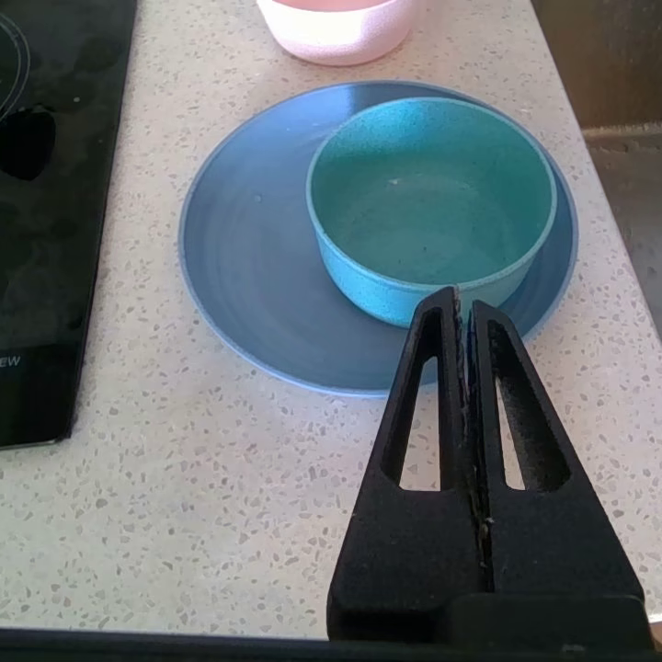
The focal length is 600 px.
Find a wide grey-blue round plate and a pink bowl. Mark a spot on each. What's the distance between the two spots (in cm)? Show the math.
Wide grey-blue round plate: pixel (272, 304), depth ≈ 28.6 cm
Pink bowl: pixel (337, 33), depth ≈ 37.2 cm
Difference in the image plane ≈ 17.6 cm
Depth difference = 37.2 − 28.6 = 8.6 cm
Total distance = √(difference in the image plane² + depth difference²) = √(17.6² + 8.6²) = 19.6 cm
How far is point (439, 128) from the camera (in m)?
0.307
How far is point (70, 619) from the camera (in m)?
0.227
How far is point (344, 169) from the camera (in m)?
0.301
